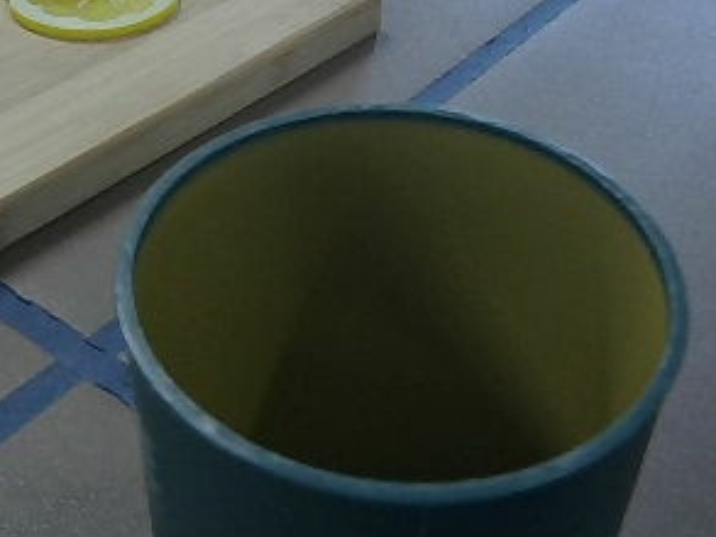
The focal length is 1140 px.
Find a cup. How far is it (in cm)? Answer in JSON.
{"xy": [404, 320], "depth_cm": 21.7}
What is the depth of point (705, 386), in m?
0.277
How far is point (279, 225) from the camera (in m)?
0.203
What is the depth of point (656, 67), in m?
0.403
